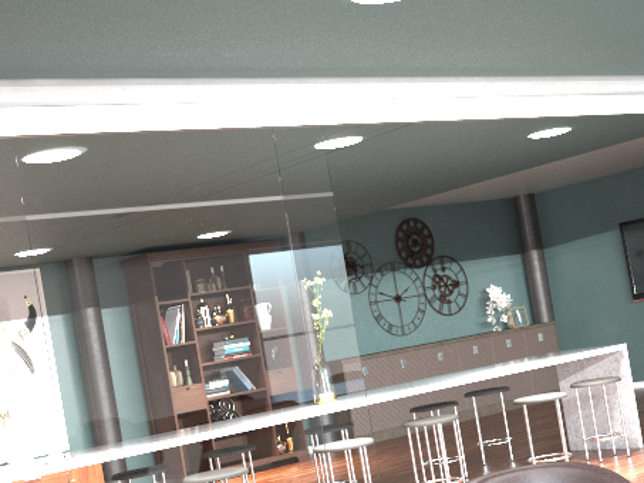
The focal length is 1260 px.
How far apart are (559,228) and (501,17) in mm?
9608

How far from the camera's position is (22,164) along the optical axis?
408 centimetres

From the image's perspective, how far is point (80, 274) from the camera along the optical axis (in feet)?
13.6

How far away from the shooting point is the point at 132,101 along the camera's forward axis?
4.29 metres

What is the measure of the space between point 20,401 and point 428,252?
30.6ft

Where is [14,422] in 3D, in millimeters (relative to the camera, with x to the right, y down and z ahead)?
(-961, 568, 3922)

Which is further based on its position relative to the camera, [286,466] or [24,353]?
[286,466]

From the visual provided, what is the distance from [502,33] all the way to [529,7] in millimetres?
325

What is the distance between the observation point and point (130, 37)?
12.2 ft

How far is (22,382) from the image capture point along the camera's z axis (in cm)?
396

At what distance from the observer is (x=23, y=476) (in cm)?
391

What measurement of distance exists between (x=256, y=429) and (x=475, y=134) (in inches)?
118

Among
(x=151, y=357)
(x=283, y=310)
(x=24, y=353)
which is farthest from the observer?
(x=283, y=310)

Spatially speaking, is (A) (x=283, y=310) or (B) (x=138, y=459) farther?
(A) (x=283, y=310)

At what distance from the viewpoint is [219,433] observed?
14.3 feet

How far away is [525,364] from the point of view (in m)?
7.75

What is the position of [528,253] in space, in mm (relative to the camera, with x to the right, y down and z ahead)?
(2241, 136, 13708)

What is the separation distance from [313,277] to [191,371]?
66 cm

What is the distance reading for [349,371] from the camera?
4762 mm

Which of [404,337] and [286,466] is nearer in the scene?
[286,466]

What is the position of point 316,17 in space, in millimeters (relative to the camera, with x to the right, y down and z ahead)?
(-17, -670, 3842)

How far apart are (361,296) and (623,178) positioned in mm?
2973

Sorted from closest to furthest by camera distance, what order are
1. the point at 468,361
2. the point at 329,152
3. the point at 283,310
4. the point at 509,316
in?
the point at 283,310, the point at 329,152, the point at 468,361, the point at 509,316
